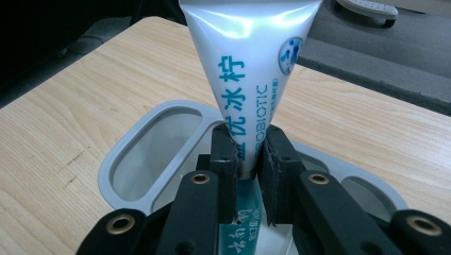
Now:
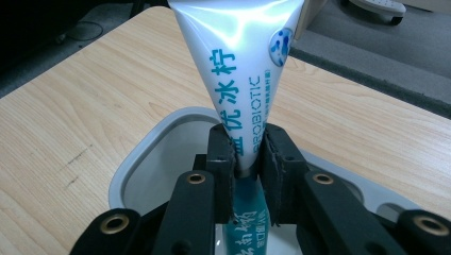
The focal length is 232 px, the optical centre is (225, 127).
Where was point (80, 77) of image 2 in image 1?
[78, 84]
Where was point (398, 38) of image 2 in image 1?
[392, 40]
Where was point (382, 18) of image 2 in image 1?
[375, 21]
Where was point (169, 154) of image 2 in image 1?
[156, 145]
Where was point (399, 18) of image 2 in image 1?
[392, 21]
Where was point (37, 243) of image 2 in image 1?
[37, 239]
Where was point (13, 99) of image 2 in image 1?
[15, 107]
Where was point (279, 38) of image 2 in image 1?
moved
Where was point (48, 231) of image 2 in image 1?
[47, 227]
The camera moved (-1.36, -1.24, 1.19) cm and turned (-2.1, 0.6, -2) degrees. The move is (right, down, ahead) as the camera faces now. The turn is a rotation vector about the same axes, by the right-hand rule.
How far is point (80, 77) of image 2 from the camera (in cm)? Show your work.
In image 1: (78, 84)
Lens distortion: small
Without the rotation = (78, 84) rotated by (2.1, -0.6, 2) degrees = (75, 70)
Shift in y = 70 − 77 = -7 px, too small to triangulate
Depth by eye ≈ 31.1 cm
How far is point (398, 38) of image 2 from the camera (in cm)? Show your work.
In image 1: (392, 40)
Lens distortion: small
Without the rotation = (392, 40) rotated by (2.1, -0.6, 2) degrees = (394, 37)
Shift in x = 394 − 398 = -4 px, too small to triangulate
Depth by eye ≈ 133.8 cm
